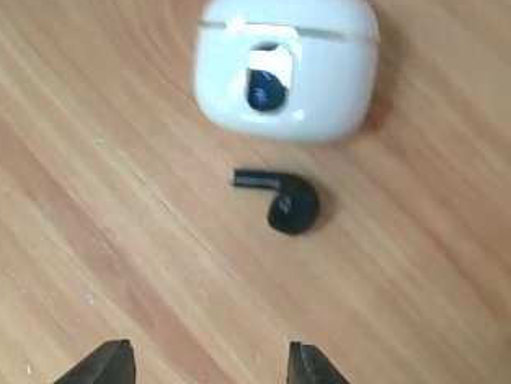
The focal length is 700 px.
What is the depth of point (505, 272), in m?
0.205
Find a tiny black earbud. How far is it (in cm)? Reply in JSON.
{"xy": [291, 218], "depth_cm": 21.7}
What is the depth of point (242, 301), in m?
0.235
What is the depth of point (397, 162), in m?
0.211
